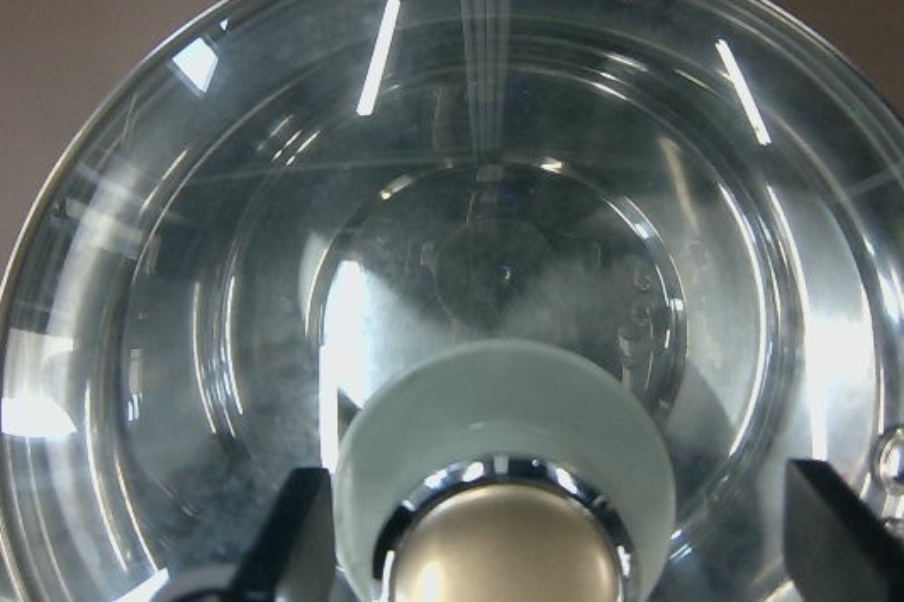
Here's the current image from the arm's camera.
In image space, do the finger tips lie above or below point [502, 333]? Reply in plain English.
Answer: The finger tips appear below point [502, 333] in the shot.
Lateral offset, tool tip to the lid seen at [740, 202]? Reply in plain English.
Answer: Probably 62 mm right.
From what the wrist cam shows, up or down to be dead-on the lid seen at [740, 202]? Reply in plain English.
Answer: In the picture, up.
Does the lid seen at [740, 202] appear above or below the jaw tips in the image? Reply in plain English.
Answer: In the image, the lid seen at [740, 202] is above the jaw tips.
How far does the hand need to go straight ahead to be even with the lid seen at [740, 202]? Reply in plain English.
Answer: 81 mm or so.
